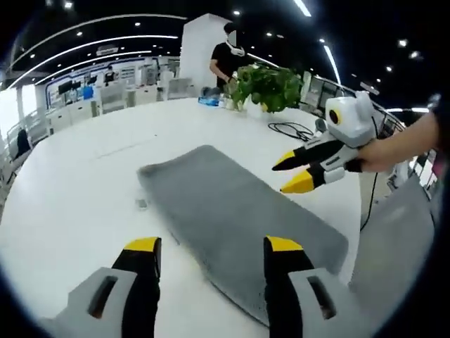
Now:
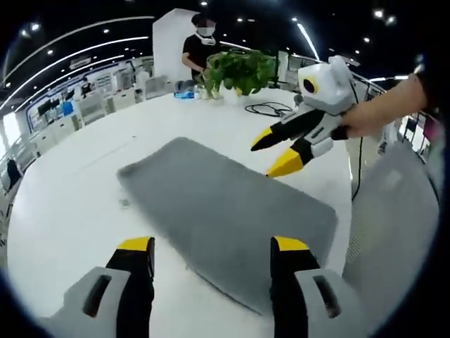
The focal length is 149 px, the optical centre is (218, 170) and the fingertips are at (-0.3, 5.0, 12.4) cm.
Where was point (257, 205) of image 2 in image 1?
[272, 222]
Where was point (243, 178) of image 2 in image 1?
[261, 193]
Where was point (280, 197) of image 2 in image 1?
[293, 216]
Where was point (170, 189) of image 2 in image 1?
[193, 196]
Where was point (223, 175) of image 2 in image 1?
[244, 189]
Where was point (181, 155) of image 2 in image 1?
[206, 163]
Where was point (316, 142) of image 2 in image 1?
[329, 169]
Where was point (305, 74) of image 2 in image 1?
[332, 105]
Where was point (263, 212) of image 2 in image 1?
[277, 229]
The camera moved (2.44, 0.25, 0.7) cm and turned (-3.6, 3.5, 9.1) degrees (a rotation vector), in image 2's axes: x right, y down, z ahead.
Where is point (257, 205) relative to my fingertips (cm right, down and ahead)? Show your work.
Same point in image 1: (272, 222)
Lens distortion: too large to triangulate
Depth by eye ≈ 20.6 cm
Right of the camera ≈ 5.6 cm
Down from the camera ≈ 5.1 cm
From the fingertips = (right, down, depth) - fingertips = (5.6, 5.1, 20.6) - (-0.3, 5.0, 12.4) = (5.9, 0.1, 8.2) cm
Between the fingers? no
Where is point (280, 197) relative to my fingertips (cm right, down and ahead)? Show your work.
Same point in image 1: (293, 216)
Lens distortion: too large to triangulate
Depth by eye ≈ 21.4 cm
Right of the camera ≈ 9.6 cm
Down from the camera ≈ 4.1 cm
From the fingertips = (right, down, depth) - fingertips = (9.6, 4.1, 21.4) - (-0.3, 5.0, 12.4) = (9.9, -0.9, 9.0) cm
Between the fingers? no
